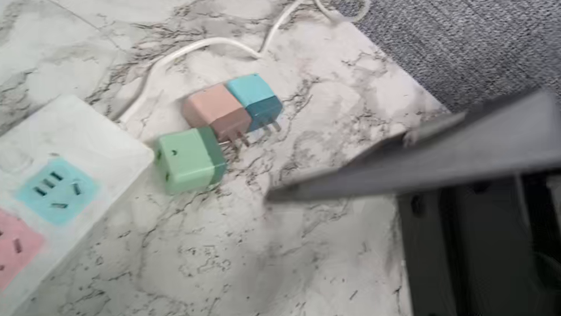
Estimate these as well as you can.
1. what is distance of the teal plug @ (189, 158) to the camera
About 11.2 inches.
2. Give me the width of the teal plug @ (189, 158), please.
About 1.9 inches.
